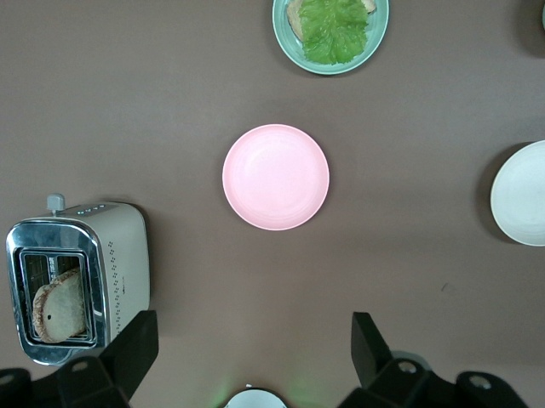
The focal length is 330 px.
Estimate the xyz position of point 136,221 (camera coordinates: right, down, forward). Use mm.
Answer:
(-262, 26, 624)

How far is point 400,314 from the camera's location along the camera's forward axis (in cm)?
67.2

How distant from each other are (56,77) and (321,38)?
0.501 metres

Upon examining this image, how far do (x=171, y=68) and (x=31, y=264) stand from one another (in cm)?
40.8

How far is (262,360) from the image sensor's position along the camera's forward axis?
2.314 feet

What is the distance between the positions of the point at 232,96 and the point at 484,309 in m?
0.654

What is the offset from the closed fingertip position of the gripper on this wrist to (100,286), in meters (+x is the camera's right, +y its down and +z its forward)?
(-0.256, 0.058, 0.337)

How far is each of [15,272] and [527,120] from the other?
35.46 inches

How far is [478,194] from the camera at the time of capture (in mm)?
623

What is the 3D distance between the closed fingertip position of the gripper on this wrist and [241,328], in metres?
0.568

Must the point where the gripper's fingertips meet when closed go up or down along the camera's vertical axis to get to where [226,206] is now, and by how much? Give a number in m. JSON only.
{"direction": "up", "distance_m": 0.065}

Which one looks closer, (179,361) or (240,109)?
(240,109)

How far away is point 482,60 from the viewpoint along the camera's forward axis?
0.582 m

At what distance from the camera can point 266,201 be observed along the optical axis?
2.105 ft

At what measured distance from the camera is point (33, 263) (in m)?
0.510

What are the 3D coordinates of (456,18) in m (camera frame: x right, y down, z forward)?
(0.318, -0.332, 0.572)

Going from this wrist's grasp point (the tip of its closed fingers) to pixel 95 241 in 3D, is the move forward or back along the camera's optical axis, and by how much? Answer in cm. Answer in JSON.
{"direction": "forward", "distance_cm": 33.1}

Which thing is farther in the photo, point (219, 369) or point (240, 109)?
point (219, 369)

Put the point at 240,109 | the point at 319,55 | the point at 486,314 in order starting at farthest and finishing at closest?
the point at 486,314 → the point at 240,109 → the point at 319,55

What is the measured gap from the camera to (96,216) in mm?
541

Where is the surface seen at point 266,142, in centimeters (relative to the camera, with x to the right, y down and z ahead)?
(-1.5, -12.3, 62.2)

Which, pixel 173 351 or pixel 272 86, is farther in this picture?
pixel 173 351

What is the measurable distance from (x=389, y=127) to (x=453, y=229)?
0.767ft

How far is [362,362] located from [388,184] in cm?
54.0

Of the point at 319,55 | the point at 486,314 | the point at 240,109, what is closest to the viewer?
the point at 319,55

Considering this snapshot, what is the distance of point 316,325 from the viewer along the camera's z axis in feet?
2.249

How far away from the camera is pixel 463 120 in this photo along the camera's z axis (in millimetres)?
601
